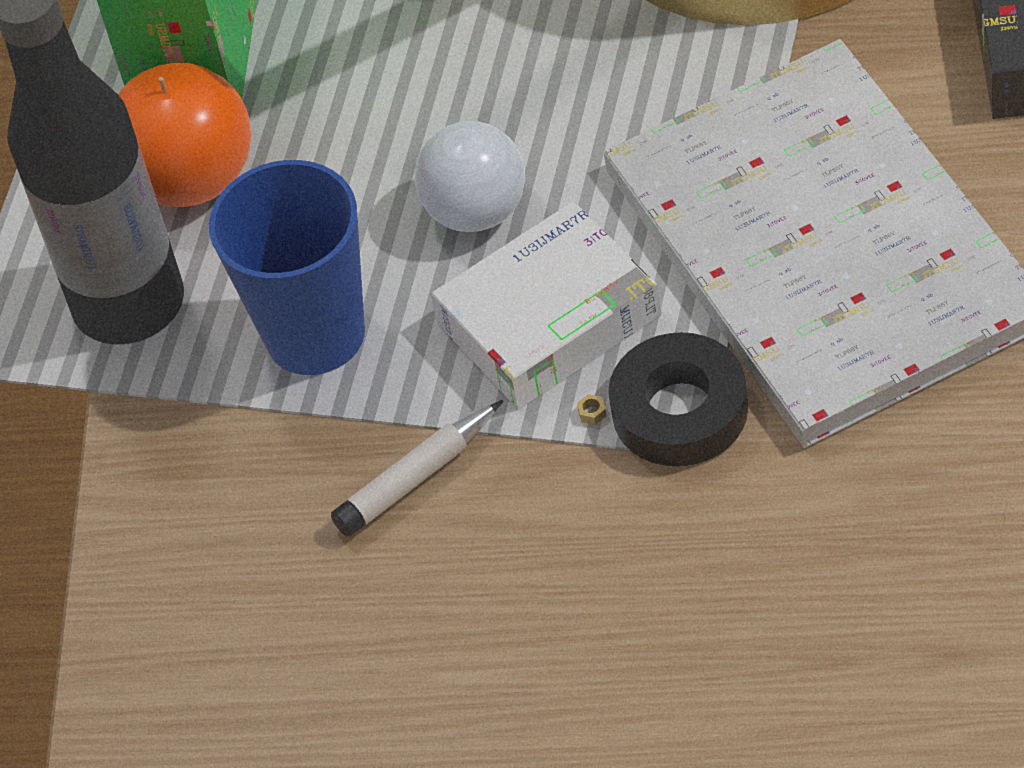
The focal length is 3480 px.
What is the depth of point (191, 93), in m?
1.79
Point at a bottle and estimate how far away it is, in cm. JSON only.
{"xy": [87, 183], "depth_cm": 168.1}
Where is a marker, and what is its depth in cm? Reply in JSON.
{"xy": [409, 472], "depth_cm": 169.9}
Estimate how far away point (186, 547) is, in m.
1.71
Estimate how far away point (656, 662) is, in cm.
163.8
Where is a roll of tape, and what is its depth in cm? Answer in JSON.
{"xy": [688, 428], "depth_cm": 168.8}
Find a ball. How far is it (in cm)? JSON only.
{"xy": [469, 176], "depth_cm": 175.6}
